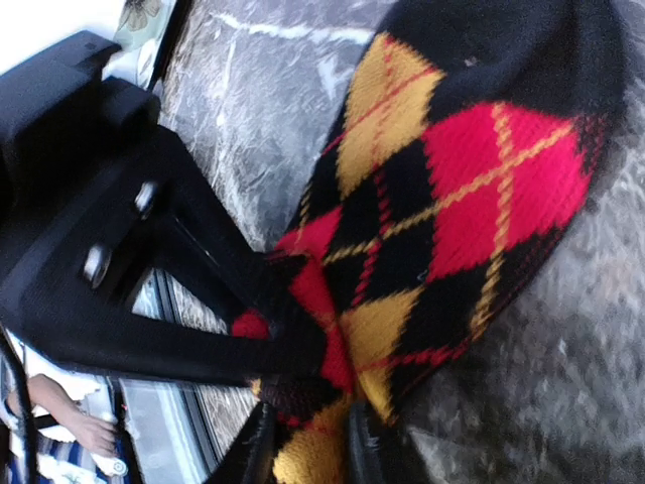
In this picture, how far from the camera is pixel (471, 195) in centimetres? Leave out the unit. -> 6.6
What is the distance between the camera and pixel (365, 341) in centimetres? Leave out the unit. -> 8.7
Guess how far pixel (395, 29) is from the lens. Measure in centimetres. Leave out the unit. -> 8.3
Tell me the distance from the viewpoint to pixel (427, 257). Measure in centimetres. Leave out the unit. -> 7.6
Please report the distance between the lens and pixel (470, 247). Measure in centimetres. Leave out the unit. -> 6.7
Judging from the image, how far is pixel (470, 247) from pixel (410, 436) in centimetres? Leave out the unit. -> 5.5
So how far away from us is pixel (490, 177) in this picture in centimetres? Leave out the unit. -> 6.3
